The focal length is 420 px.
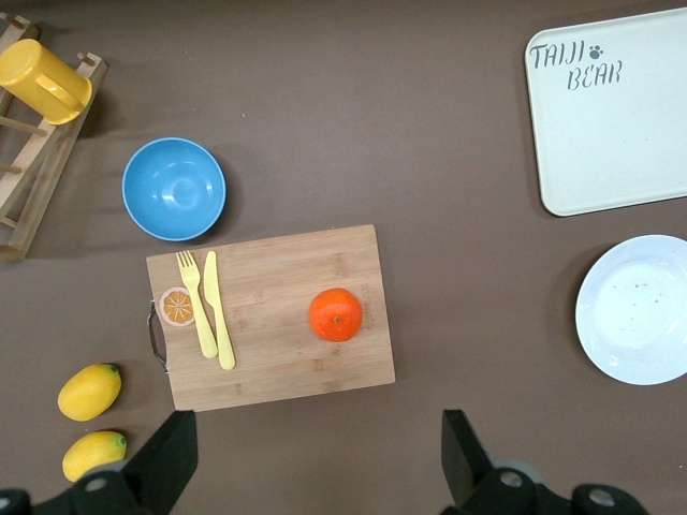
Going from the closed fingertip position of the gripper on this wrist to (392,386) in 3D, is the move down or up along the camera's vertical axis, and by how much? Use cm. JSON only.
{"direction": "down", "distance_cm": 12.7}

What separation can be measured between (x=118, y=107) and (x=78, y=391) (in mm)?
397

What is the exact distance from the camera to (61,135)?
0.564 metres

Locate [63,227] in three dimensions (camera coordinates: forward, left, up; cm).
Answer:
(59.5, 40.8, 4.9)

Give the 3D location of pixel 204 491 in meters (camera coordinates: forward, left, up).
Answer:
(0.634, 0.219, -0.354)

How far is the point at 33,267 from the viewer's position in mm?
598

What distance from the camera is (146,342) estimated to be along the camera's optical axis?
61.3 cm

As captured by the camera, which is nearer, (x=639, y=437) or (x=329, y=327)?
(x=329, y=327)

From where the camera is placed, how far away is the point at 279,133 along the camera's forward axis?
594mm

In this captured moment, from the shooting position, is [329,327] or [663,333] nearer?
[329,327]

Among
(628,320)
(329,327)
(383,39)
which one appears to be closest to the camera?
(329,327)

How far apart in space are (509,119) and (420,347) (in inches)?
14.16

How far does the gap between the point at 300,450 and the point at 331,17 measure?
0.637 m

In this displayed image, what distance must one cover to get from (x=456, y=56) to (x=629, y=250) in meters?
0.377

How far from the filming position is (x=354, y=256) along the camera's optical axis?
1.966 feet

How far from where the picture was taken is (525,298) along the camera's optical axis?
24.65 inches

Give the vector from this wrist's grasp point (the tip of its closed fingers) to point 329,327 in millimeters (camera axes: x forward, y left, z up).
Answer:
(386, 13, -25)

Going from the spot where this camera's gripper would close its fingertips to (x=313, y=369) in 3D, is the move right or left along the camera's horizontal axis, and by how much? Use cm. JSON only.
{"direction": "left", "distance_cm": 3.8}

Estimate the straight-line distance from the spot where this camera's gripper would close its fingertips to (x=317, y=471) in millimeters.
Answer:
541

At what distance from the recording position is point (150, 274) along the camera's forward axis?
592 mm

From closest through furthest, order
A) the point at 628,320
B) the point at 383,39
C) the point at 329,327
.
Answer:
1. the point at 329,327
2. the point at 383,39
3. the point at 628,320

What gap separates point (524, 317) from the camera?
0.628m

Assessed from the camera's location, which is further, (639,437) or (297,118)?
(639,437)

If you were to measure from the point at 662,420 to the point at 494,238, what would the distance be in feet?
1.308

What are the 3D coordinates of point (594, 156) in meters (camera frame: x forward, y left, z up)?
(0.609, -0.365, 0.156)

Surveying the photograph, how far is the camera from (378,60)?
0.590m

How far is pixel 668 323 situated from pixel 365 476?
522 mm
